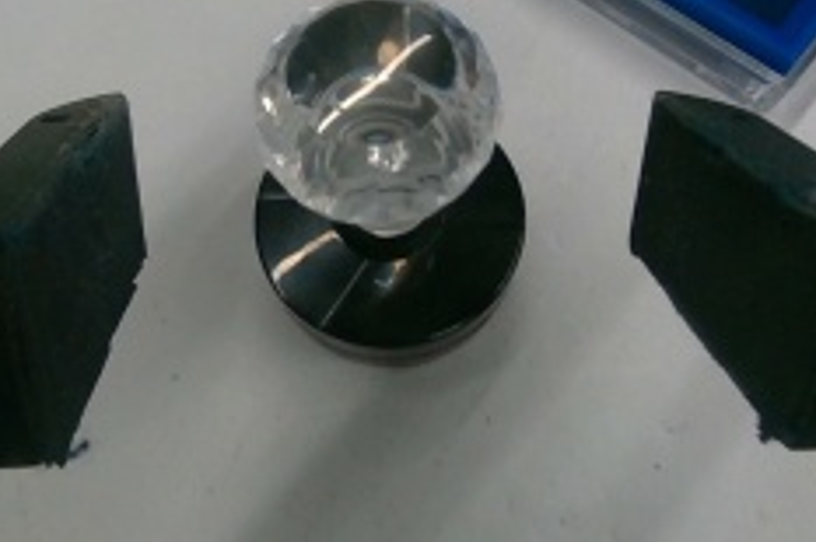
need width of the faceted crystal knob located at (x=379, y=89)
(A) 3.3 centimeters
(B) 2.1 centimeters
(A) 3.3 centimeters
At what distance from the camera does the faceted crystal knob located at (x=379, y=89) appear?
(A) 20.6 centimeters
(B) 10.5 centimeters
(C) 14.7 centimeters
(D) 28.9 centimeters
(B) 10.5 centimeters
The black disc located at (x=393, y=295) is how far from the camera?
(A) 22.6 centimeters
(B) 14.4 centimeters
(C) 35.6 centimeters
(B) 14.4 centimeters
